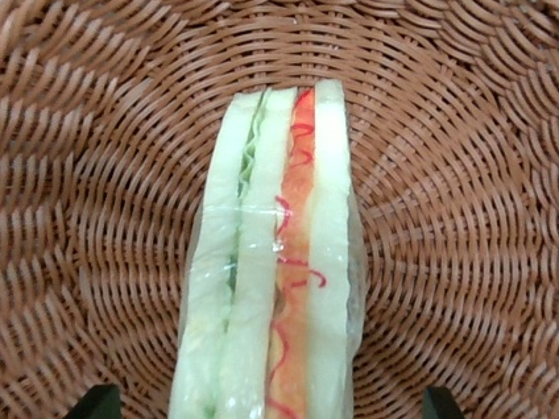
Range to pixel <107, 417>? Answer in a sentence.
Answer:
Pixel <107, 417> sits 5.5 inches from the camera.
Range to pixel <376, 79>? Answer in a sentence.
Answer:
Pixel <376, 79> sits 8.7 inches from the camera.
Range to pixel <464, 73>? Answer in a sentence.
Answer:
Pixel <464, 73> sits 8.5 inches from the camera.
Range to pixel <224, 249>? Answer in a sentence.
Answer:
Pixel <224, 249> sits 6.3 inches from the camera.
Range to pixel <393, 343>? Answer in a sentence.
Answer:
Pixel <393, 343> sits 9.2 inches from the camera.
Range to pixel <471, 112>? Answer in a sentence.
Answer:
Pixel <471, 112> sits 8.6 inches from the camera.
